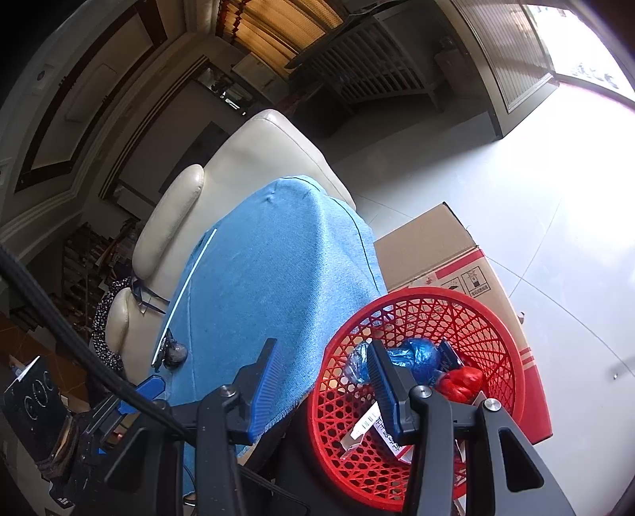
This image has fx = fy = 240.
Measured from the camera, pixel column 214, row 101 sits behind pixel column 489, row 335 by 326 centimetres.
The distance between the lens and the basket at column 421, row 314 is 28 centimetres.
Of pixel column 326, row 83 and pixel column 385, row 163, the one nearer the lens is pixel column 385, row 163.
